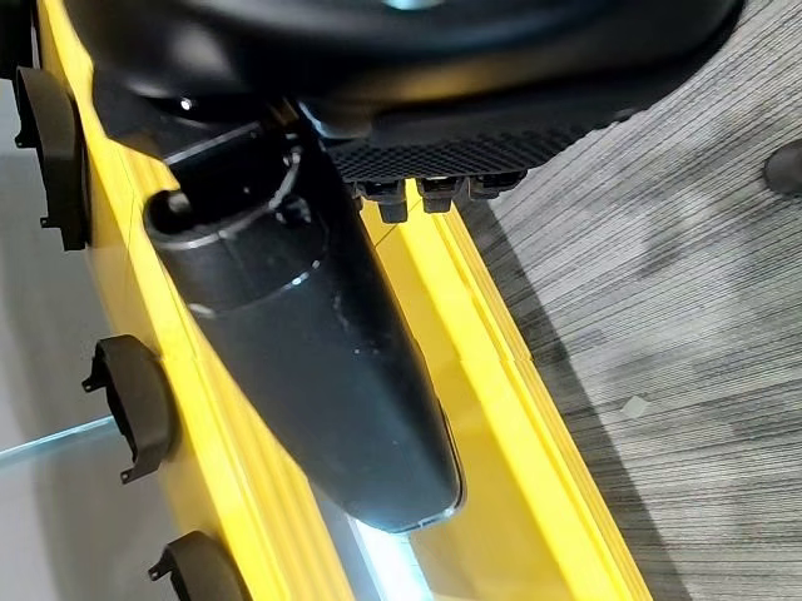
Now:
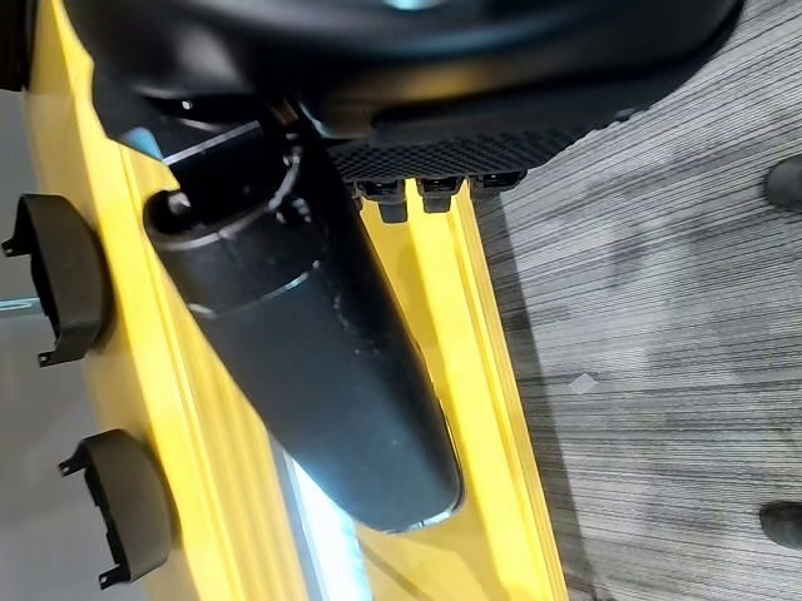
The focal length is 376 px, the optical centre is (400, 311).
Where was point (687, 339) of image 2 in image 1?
[731, 343]
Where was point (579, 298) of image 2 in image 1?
[611, 320]
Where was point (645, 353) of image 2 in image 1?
[693, 364]
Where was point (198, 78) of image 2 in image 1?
on the gripper
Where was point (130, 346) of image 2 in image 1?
[195, 451]
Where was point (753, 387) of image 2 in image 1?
out of view
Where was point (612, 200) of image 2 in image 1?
[616, 222]
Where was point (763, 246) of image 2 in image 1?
[781, 236]
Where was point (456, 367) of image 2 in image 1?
[499, 413]
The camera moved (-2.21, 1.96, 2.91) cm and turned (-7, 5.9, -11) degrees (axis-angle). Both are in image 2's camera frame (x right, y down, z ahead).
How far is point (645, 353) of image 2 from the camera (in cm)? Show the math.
Same point in image 1: (693, 364)
Lens distortion: small
With the camera's turn undone = (693, 364) rotated by (7, -5.9, 11) degrees = (621, 363)
Parallax in x = 621 − 645 = -24 px
Pixels from centre = 621 − 400 = 221 px
Depth = (focal length × move right − pixels from centre × move ahead) ÷ parallax = (376 × (-2.21) − 221 × 2.91) ÷ (-24) = (-830.96 − 643.11) ÷ (-24) = -1474.07 ÷ (-24) = 61.4 cm
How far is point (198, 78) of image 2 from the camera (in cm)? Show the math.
Same point in image 1: it moves with the camera, so can't triangulate
Estimated depth ≈ 4.8 cm
